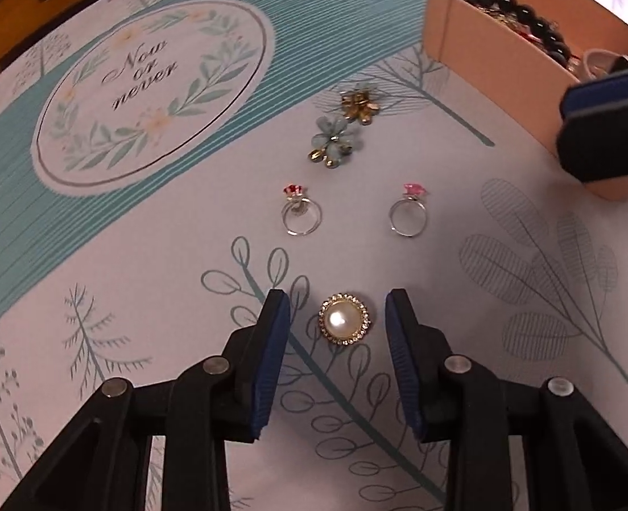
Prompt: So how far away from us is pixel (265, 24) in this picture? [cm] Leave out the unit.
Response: 21.0

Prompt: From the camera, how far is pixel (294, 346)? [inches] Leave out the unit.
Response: 5.2

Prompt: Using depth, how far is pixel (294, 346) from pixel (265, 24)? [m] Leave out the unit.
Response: 0.216

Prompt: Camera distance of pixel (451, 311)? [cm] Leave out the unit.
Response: 12.9

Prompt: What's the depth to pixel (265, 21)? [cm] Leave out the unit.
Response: 21.1

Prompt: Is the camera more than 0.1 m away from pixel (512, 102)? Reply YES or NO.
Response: YES

